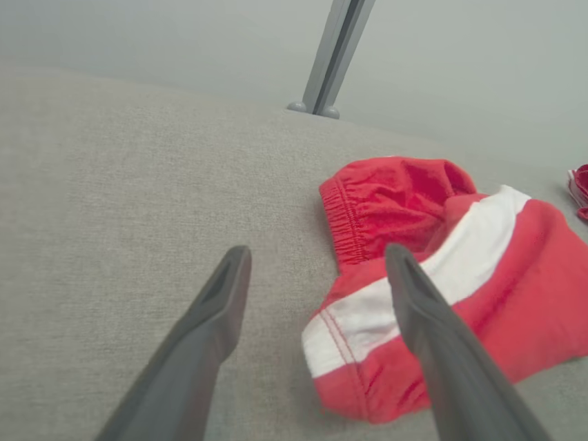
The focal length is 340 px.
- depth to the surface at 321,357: 13.2 cm
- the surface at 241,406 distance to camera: 16.2 cm
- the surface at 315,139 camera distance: 35.0 cm
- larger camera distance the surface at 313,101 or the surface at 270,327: The surface at 313,101
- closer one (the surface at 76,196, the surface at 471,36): The surface at 76,196
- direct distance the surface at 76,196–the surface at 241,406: 15.8 cm
